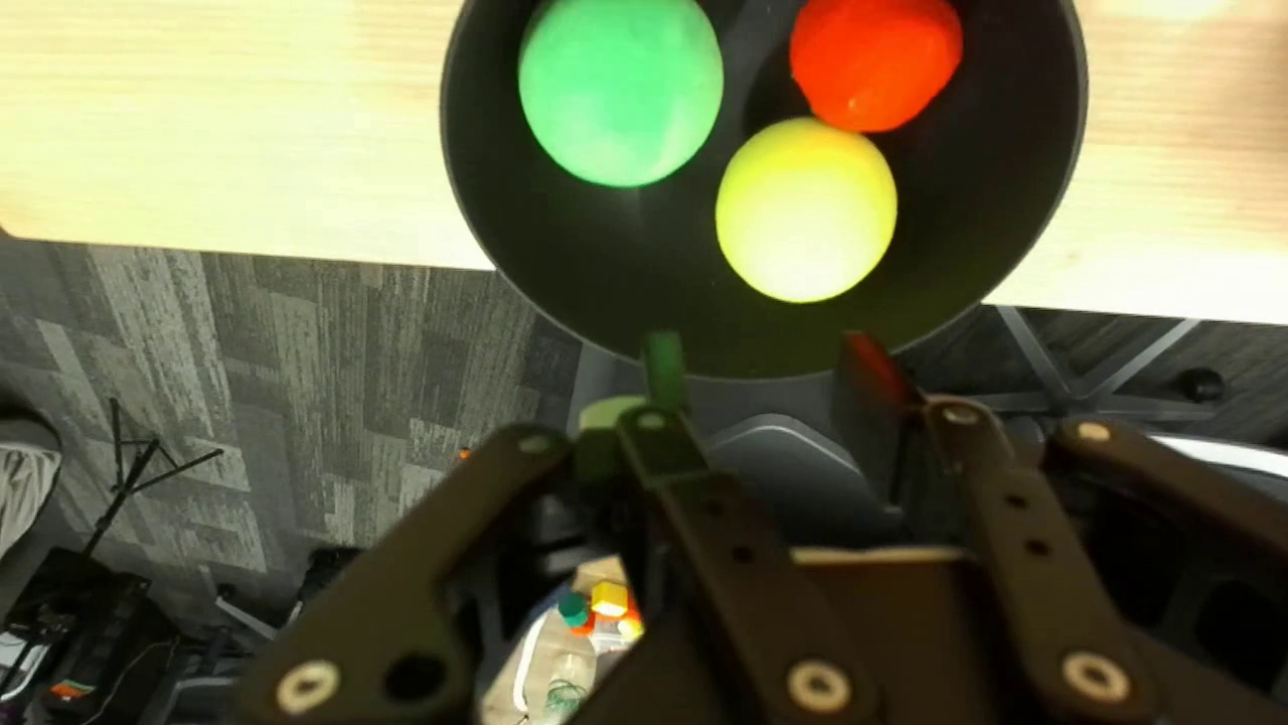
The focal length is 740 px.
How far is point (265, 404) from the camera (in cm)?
173.4
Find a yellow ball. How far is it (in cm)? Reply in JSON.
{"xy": [805, 209], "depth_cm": 22.4}
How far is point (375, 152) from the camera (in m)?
0.294
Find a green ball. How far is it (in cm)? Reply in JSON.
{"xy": [621, 91], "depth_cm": 20.4}
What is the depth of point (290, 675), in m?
0.076
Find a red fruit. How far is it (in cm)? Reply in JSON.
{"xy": [874, 63], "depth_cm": 20.8}
